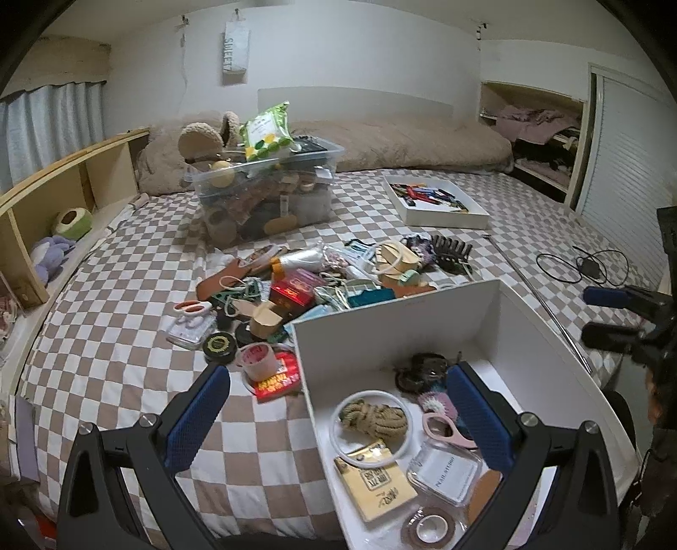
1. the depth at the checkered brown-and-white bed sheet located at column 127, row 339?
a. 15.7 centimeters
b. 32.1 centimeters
b
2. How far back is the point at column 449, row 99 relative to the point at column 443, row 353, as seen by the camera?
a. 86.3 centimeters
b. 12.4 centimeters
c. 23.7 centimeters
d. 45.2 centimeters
a
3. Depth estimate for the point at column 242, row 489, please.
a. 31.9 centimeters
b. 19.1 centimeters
b
